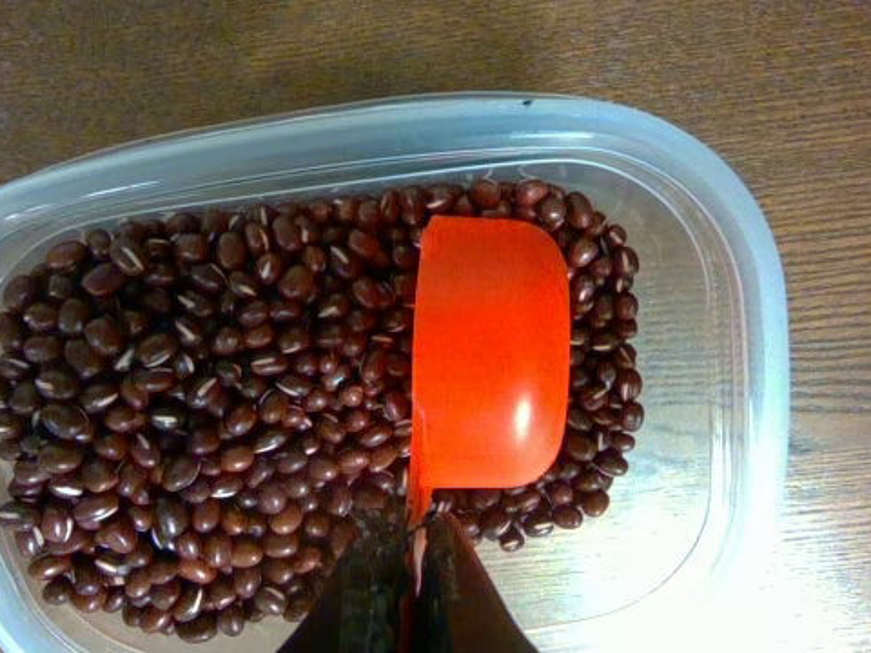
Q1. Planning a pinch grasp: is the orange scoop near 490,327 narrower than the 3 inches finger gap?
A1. yes

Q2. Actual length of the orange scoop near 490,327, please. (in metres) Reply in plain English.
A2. The overall length of the orange scoop near 490,327 works out to 0.054 metres.

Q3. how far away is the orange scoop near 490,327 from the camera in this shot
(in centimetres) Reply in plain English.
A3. The camera sees the orange scoop near 490,327 at a depth of 11.1 centimetres.

